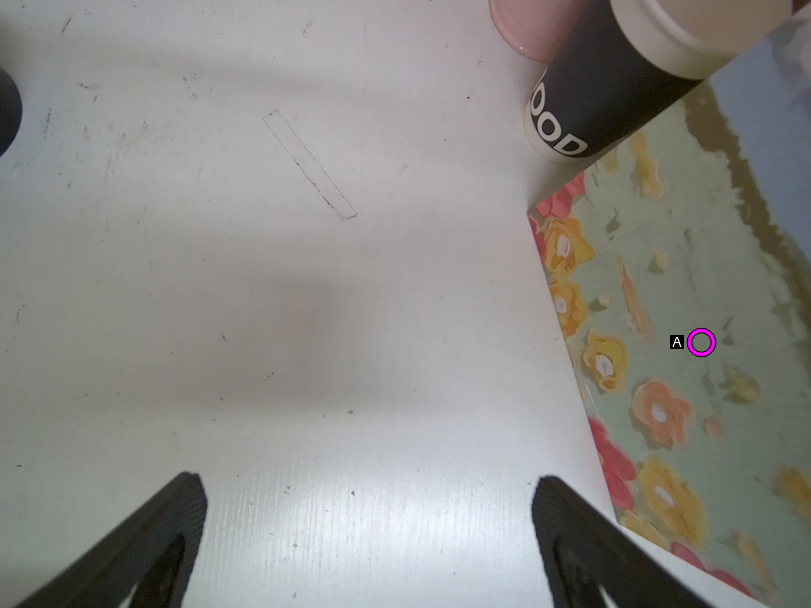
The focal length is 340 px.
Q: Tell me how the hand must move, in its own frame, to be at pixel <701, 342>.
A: Right 15.4 centimetres / up 0.3 centimetres / forward 6.9 centimetres.
